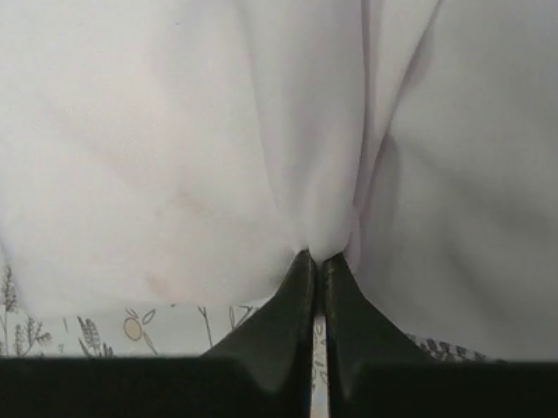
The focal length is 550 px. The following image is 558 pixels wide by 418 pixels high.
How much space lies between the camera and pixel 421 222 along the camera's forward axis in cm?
14.1

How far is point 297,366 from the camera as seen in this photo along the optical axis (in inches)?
3.06

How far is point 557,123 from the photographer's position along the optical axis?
11.5 centimetres

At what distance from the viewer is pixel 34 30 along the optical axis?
17.0 centimetres

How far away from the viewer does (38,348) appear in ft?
0.829

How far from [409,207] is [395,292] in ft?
0.082

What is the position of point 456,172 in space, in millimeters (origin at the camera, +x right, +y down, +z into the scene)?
(43, -9, 131)

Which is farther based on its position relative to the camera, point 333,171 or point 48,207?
point 48,207

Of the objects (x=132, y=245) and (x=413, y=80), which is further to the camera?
(x=132, y=245)

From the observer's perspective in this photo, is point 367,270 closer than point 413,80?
No

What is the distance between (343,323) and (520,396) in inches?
2.52

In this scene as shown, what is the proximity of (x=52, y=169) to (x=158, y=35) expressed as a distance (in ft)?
0.183

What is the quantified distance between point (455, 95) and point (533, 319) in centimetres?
5.7

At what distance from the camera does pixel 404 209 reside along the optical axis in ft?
0.466

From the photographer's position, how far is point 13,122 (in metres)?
0.178

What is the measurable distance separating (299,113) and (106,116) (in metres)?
0.064

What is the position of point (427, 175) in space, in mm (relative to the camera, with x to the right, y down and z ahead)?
(37, -8, 136)

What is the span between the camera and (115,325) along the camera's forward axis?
0.723 ft

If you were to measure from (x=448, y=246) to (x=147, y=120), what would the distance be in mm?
91

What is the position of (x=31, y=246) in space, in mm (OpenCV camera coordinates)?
(-80, 12, 185)

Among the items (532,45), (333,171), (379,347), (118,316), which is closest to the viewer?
(379,347)

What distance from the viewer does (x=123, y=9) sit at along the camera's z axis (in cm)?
15.8

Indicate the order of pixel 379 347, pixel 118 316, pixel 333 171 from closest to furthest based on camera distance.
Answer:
pixel 379 347
pixel 333 171
pixel 118 316
